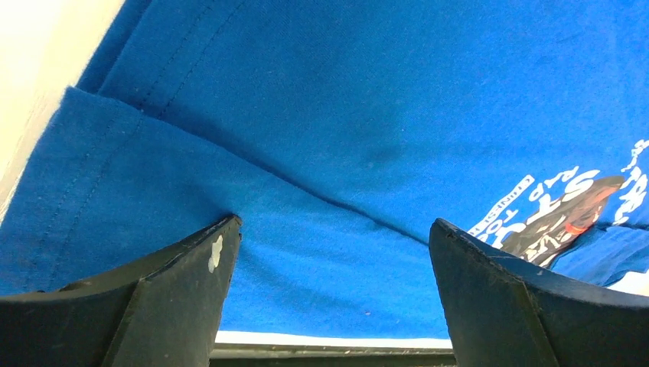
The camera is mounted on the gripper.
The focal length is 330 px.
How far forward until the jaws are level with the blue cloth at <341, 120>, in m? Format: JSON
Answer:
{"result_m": 0.028}
